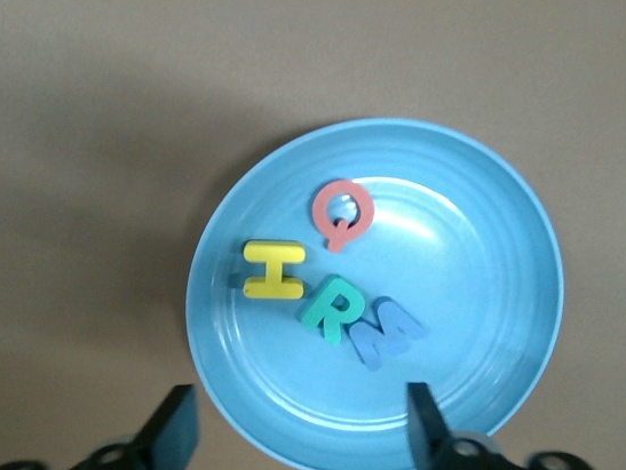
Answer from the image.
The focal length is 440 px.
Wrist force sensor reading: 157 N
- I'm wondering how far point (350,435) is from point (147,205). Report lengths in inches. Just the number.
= 6.7
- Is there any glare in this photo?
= Yes, bright light reflects off the shiny surface of the plate.
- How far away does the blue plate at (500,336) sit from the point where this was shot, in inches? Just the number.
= 9.7
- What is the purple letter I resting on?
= The letter I is yellow, and it's on the plate.
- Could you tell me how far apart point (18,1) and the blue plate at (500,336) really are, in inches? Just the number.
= 11.7
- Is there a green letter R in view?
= Yes, there is a green letter R.
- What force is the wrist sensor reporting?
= 157 N
